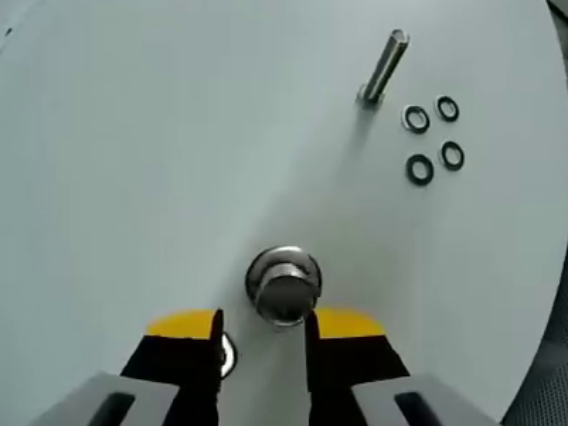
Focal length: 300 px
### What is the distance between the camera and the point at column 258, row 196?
Approximately 6.3 in.

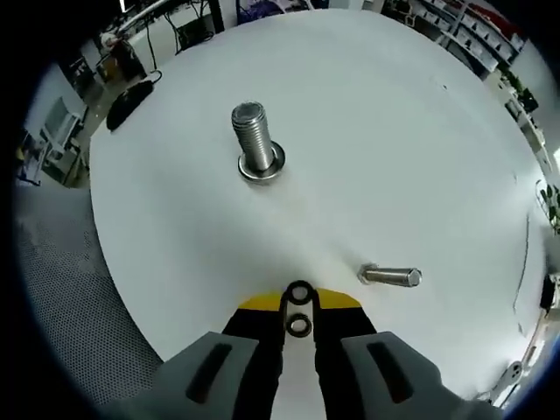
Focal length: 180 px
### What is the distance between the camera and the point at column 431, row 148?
Approximately 6.3 in.

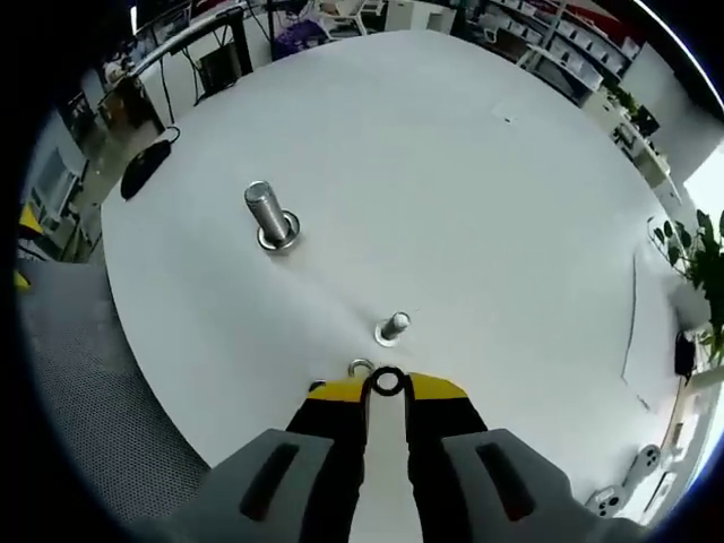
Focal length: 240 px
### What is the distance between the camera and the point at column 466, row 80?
Approximately 13.8 in.

